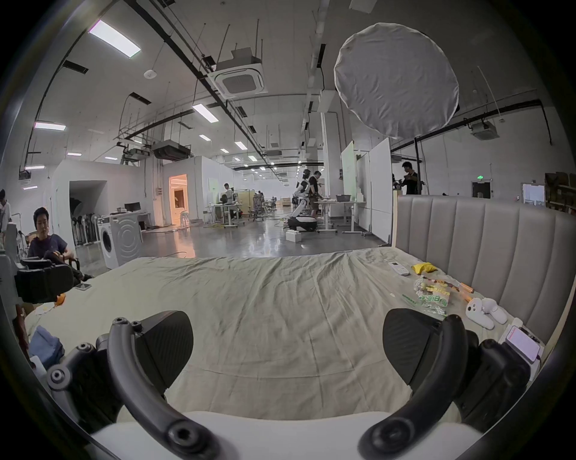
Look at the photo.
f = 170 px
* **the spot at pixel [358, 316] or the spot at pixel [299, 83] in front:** the spot at pixel [358, 316]
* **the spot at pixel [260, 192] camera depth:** 22.8 feet
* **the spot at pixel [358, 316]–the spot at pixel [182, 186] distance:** 27.1 feet
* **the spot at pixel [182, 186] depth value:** 21.7 feet
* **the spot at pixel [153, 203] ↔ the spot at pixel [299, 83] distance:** 24.1 feet
